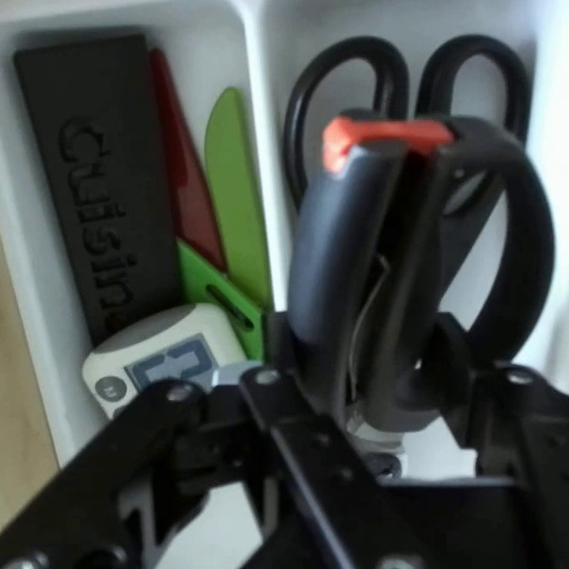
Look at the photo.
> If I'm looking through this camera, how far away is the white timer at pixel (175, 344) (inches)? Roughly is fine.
About 9 inches.
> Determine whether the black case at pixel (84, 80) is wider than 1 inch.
Yes.
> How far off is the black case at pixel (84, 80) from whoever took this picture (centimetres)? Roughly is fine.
About 20 centimetres.
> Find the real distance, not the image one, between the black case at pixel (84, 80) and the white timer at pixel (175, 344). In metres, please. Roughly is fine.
About 0.10 metres.
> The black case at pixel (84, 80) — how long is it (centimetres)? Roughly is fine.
About 10 centimetres.
